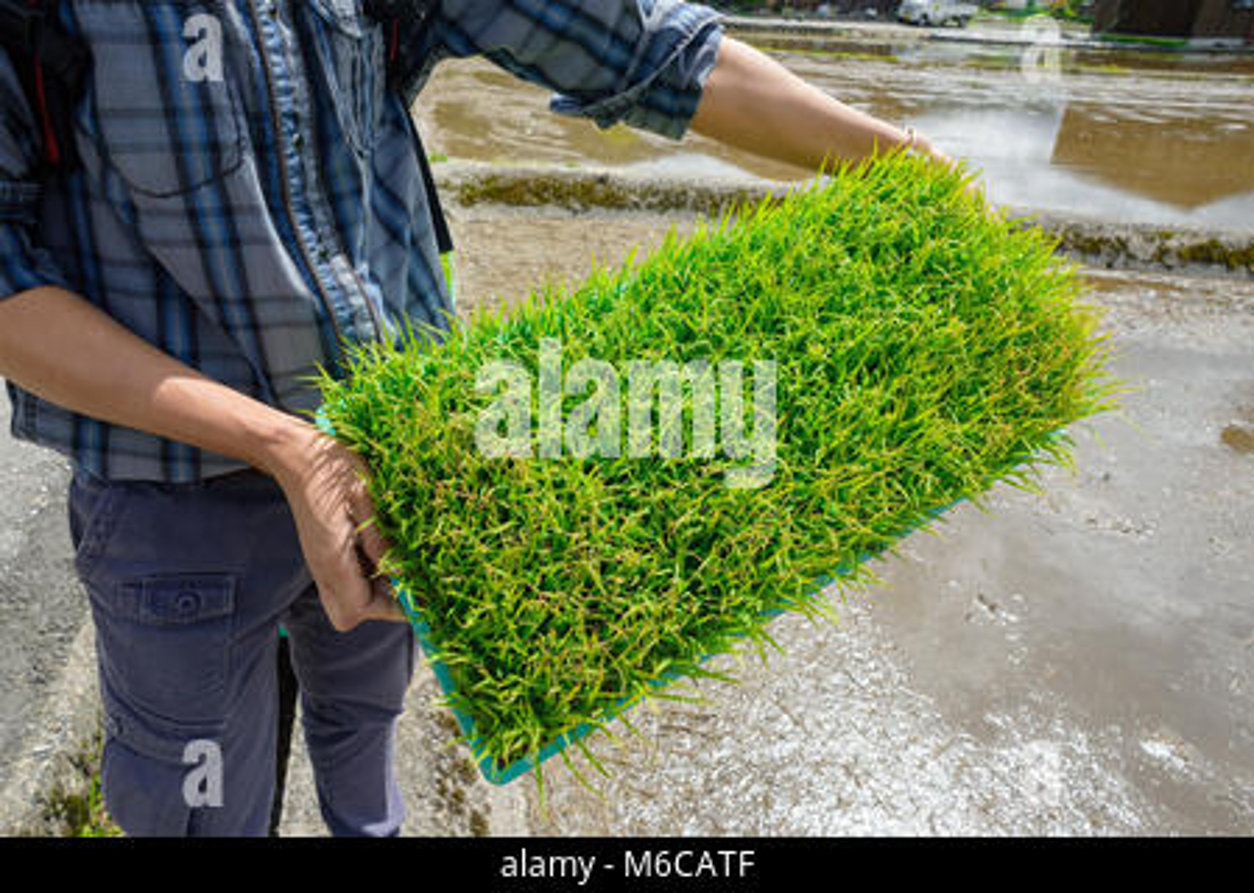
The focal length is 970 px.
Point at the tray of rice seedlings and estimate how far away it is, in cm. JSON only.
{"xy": [707, 442], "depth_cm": 75.2}
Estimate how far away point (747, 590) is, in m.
0.729
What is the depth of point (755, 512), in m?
0.739
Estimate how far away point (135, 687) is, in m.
0.822
